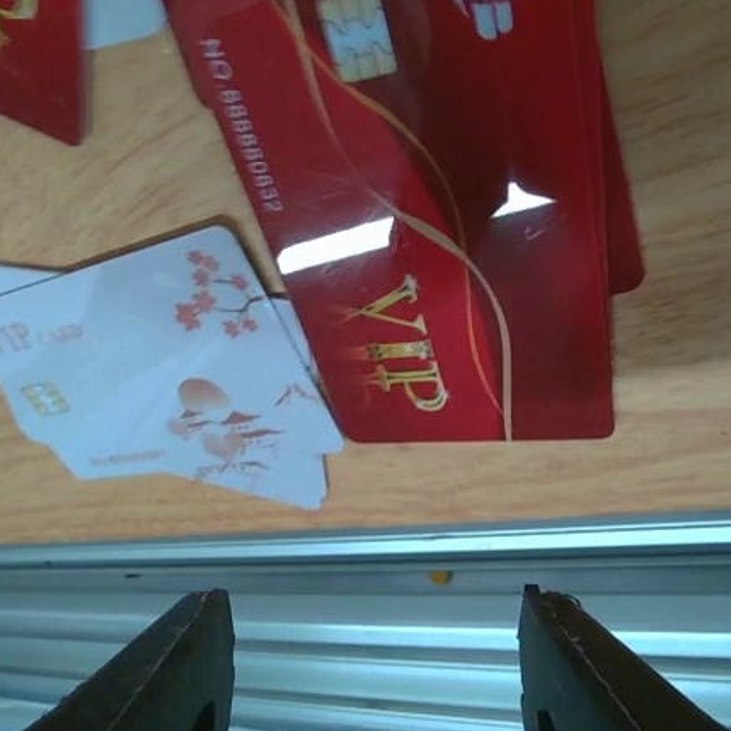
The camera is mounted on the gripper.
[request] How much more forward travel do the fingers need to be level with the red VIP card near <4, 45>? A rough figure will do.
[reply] 5 centimetres.
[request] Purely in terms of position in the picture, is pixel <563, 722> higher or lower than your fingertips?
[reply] Lower.
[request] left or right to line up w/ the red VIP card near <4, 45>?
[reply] Left.
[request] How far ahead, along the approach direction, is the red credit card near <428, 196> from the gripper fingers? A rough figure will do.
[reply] 3 centimetres.
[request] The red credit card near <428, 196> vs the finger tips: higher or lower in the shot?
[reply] Higher.
